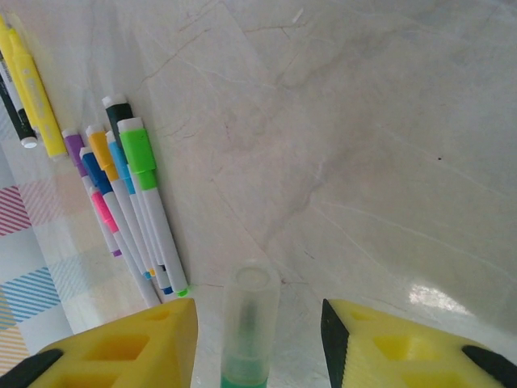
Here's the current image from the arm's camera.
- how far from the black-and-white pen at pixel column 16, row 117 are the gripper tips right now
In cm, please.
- approx. 39.5 cm
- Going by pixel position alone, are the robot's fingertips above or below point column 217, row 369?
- above
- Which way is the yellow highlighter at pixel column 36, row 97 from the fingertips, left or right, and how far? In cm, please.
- 20.1 cm left
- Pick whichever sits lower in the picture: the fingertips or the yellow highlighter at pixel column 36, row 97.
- the fingertips
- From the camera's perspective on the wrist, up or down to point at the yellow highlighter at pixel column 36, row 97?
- up
